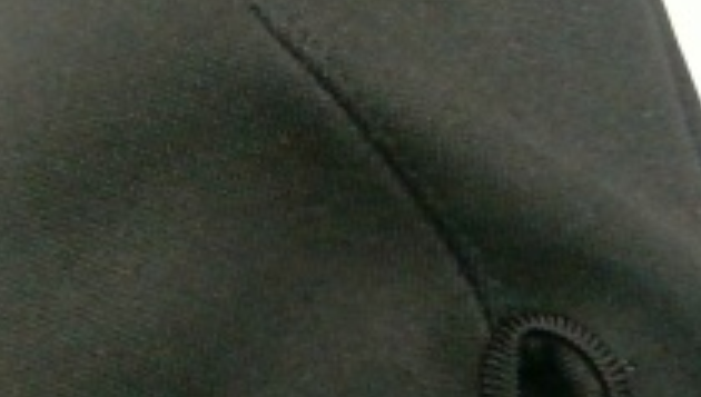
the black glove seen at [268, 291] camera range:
2.8 inches.
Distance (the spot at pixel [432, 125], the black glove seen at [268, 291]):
0.9 inches.
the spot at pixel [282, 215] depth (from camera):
2.8 inches.
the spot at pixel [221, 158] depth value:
2.8 inches.
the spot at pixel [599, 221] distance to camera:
2.9 inches.
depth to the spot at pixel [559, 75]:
3.2 inches.
